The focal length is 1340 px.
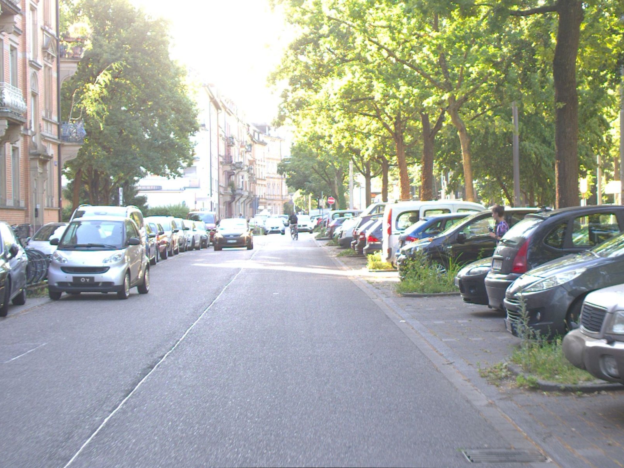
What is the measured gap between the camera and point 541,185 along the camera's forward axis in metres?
62.7

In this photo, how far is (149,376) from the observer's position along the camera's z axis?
41.7ft

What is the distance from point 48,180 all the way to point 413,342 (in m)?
37.0

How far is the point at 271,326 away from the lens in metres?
18.3

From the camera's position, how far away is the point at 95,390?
11820 millimetres

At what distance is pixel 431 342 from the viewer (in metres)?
15.9

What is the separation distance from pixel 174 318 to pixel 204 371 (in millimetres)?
6947

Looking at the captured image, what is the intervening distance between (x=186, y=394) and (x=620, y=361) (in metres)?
3.95

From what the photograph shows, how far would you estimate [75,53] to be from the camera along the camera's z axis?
5824 centimetres

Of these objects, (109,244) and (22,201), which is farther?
(22,201)

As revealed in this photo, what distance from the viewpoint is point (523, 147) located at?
208ft

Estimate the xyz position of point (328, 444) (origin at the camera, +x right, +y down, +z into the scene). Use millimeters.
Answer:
(108, 1406, 8998)

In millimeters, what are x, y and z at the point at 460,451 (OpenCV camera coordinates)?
(959, 1393, 8645)

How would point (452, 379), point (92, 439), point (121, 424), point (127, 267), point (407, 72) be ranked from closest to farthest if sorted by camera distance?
1. point (92, 439)
2. point (121, 424)
3. point (452, 379)
4. point (127, 267)
5. point (407, 72)

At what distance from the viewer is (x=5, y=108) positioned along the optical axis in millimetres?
42027

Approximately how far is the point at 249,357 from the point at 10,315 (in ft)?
24.6

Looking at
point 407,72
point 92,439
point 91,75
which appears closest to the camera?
point 92,439

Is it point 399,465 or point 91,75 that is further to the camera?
point 91,75

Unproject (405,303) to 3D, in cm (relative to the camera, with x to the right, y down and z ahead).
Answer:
(156, 115, 2226)

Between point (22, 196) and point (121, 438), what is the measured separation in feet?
130

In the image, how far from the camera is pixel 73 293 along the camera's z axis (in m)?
26.3

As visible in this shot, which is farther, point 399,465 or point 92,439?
point 92,439

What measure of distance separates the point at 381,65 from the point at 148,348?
33648mm
